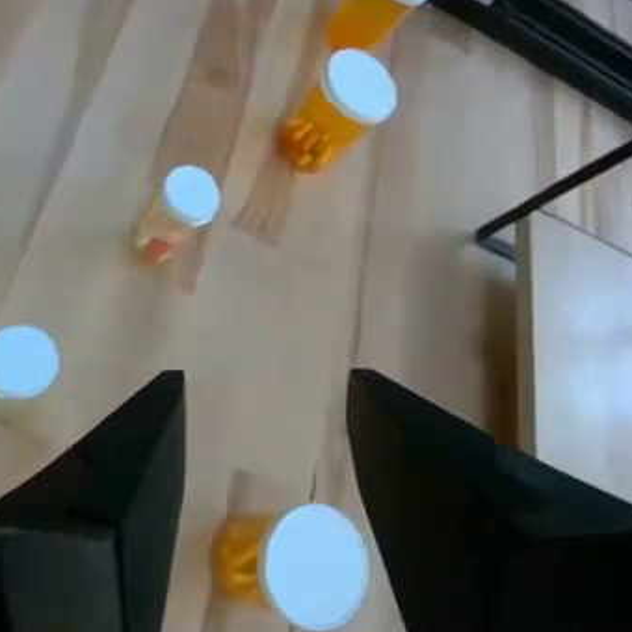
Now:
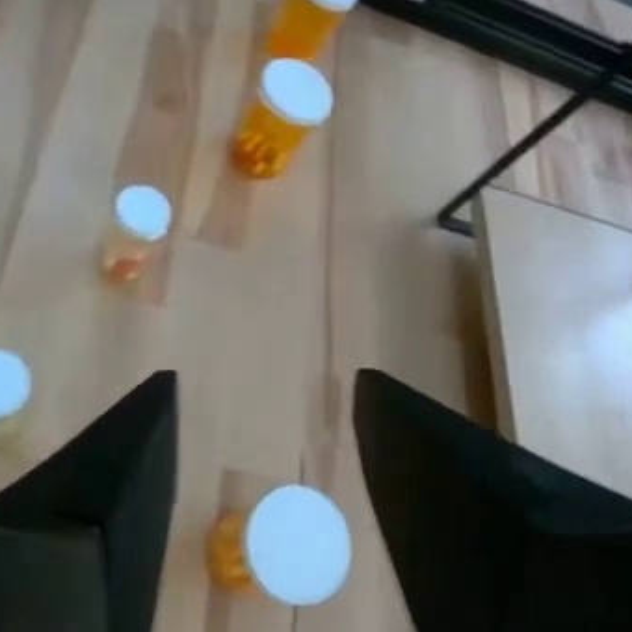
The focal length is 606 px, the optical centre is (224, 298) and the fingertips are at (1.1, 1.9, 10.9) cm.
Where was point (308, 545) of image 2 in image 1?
[324, 565]
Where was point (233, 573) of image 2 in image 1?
[236, 580]
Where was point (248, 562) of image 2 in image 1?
[263, 580]
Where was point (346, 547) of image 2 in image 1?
[363, 570]
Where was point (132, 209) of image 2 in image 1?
[182, 191]
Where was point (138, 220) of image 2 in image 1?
[186, 204]
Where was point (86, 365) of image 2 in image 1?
[107, 345]
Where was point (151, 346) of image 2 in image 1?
[175, 333]
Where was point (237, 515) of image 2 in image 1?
[246, 522]
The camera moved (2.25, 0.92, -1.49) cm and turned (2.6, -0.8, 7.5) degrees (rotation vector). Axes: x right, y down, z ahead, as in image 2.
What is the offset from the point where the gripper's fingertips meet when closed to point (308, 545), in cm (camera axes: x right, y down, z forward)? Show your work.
Match in image 1: (324, 565)
Lens distortion: small
Without the rotation = (324, 565) rotated by (-2.6, 0.8, -7.5) degrees = (372, 583)
Parallax in x = 372 - 308 = 64 px
Pixels from centre = 372 - 224 = 148 px
Depth = (focal length * move right - pixels from centre * move ahead) / parallax = (606 * 2.25 - 148 * (-1.49)) / 64 = (1363.5 - (-220.52)) / 64 = 1584.02 / 64 = 24.8 cm
Right of the camera = (x - centre x) * depth / focal length = (308 - 224) * 24.8 / 606 = 3.4 cm
Down from the camera = (y - centre y) * depth / focal length = (545 - 298) * 24.8 / 606 = 10.1 cm
Offset = (right, down, depth) - fingertips = (3.4, 10.1, 24.8) - (1.1, 1.9, 10.9) = (2.3, 8.2, 13.9) cm
Would closing now pinch that exact spot? no
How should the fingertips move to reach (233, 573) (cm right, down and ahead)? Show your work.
Match in image 1: (236, 580)
Lens distortion: small
Without the rotation = (236, 580) rotated by (-2.6, 0.8, -7.5) degrees = (284, 610)
Parallax in x = 284 - 233 = 51 px
Pixels from centre = 284 - 224 = 60 px
Depth = (focal length * move right - pixels from centre * move ahead) / parallax = (606 * 2.25 - 60 * (-1.49)) / 51 = (1363.5 - (-89.4)) / 51 = 1452.9 / 51 = 28.5 cm
Right of the camera = (x - centre x) * depth / focal length = (233 - 224) * 28.5 / 606 = 0.4 cm
Down from the camera = (y - centre y) * depth / focal length = (573 - 298) * 28.5 / 606 = 12.9 cm
Offset = (right, down, depth) - fingertips = (0.4, 12.9, 28.5) - (1.1, 1.9, 10.9) = (-0.7, 11.0, 17.6) cm
Would closing now pinch that exact spot? no
